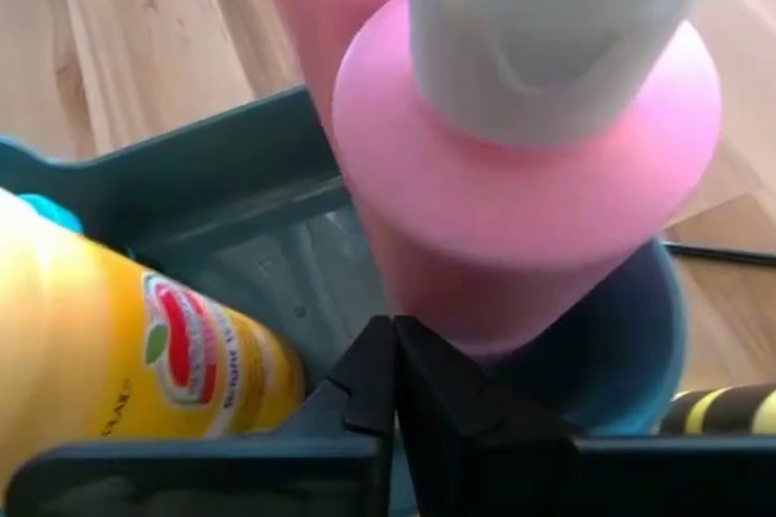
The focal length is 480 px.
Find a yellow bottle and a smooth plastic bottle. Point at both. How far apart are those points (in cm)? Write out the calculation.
Yellow bottle: pixel (46, 347), depth ≈ 6.5 cm
Smooth plastic bottle: pixel (527, 97), depth ≈ 4.7 cm
Difference in the image plane ≈ 6.6 cm
Depth difference = 6.5 − 4.7 = 1.8 cm
Distance = √(difference in the image plane² + depth difference²) = √(6.6² + 1.8²) = 6.8 cm
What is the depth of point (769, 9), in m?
0.211
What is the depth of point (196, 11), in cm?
27.3
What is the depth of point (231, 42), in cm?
26.0
